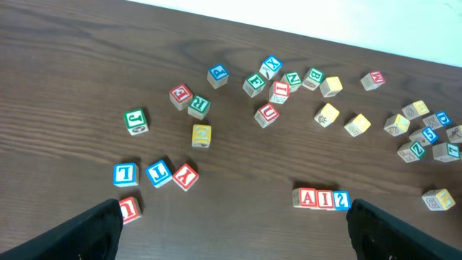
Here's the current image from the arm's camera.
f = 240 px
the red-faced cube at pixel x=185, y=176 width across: 3cm
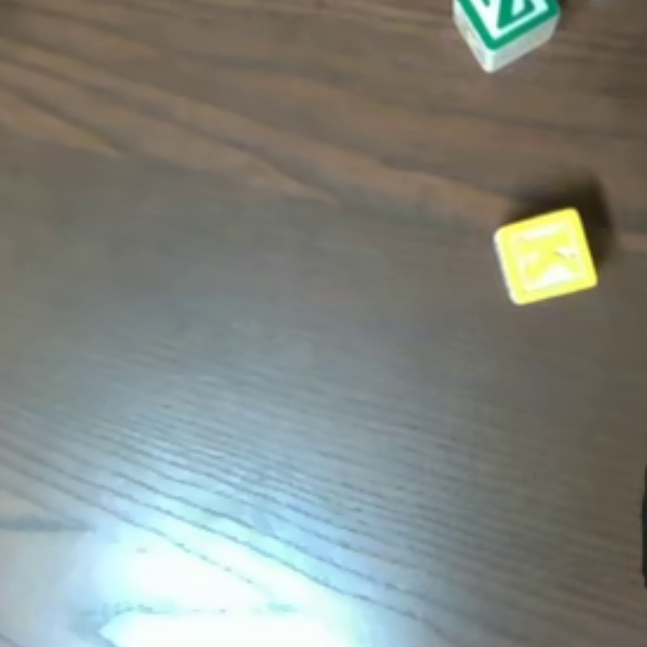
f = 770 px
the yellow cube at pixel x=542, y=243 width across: 3cm
